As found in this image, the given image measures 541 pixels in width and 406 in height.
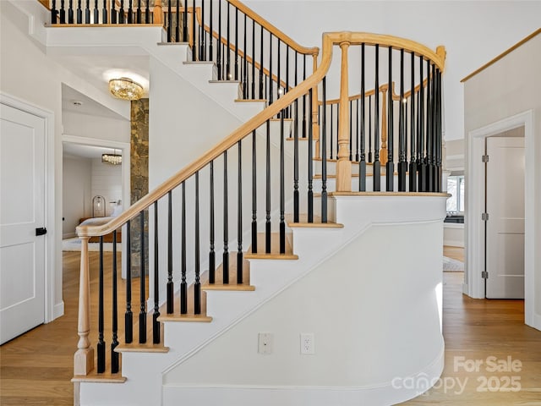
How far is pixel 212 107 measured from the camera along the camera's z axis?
9.79ft

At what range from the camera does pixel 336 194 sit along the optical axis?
67.9 inches

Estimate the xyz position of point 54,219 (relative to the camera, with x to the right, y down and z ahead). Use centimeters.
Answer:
(-220, 17, 307)

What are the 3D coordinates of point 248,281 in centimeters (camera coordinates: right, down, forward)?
(-14, 49, 187)

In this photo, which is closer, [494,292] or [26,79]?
[26,79]

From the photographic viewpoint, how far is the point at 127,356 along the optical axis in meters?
1.75

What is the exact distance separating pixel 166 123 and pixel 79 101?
1850 millimetres

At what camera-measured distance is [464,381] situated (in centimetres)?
200

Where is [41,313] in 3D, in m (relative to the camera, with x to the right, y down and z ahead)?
(-2.20, 1.06, 2.90)

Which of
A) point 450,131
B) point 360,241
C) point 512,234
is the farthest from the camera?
point 450,131

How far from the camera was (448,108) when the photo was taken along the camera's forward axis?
610 centimetres

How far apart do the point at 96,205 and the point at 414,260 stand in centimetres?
1076

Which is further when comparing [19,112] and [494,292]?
[494,292]

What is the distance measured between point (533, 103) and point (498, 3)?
3.36 meters

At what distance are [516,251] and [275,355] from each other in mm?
3556

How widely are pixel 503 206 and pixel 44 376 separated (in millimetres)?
4792

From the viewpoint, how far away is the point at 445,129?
21.0 feet

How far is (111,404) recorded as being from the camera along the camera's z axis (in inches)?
69.2

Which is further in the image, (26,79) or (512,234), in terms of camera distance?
(512,234)

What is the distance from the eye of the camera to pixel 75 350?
2.39 metres

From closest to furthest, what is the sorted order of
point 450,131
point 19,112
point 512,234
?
1. point 19,112
2. point 512,234
3. point 450,131

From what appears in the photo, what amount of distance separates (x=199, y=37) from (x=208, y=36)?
1.79 feet

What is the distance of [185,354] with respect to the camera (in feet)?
5.81
